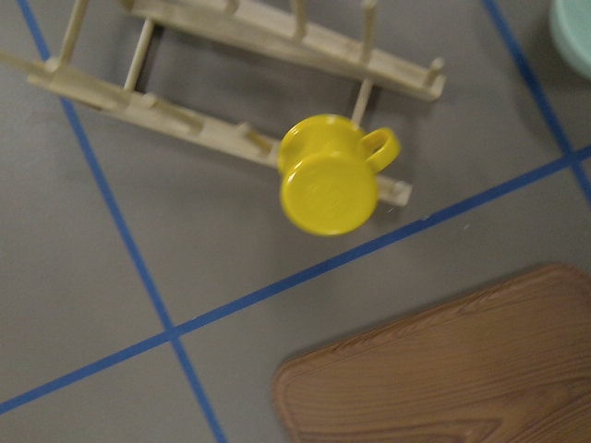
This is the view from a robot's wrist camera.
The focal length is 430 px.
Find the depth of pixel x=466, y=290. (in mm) 381 millimeters
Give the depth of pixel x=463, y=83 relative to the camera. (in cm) 38.2 centimeters
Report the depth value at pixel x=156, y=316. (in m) 0.413 meters
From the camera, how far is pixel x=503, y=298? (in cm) 36.7 centimeters
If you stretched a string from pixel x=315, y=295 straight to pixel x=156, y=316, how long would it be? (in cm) 15.5 centimeters
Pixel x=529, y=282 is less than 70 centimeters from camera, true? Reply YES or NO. YES
